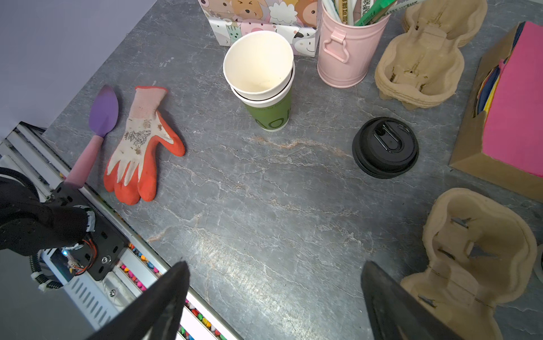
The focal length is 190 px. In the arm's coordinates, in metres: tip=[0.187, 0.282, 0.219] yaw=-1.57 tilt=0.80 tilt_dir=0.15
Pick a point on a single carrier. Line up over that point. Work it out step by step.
Single carrier: at (475, 250)
Where the gripper would land: (293, 247)
Gap right in the image ≈ 0.248 m
Gap up in the image ≈ 0.000 m
Image right, in the arm's axes = (cos(yaw), sin(yaw)) = (cos(-1.57), sin(-1.57)) = (0.001, -1.000)
Image up, in the arm's axes = (-sin(yaw), cos(yaw)) = (1.000, 0.001)
Move = gap right × image right + gap up × image up = 0.248 × (0.001, -1.000) + 0.000 × (1.000, 0.001) = (0.000, -0.248) m
Target = tip + move = (0.187, 0.282) + (0.000, -0.248) = (0.187, 0.034) m
Distance to move = √(0.000² + (-0.248)²) = 0.248 m
Lined up before the move (within 0.02 m)? 0.248 ≥ 0.02, so no
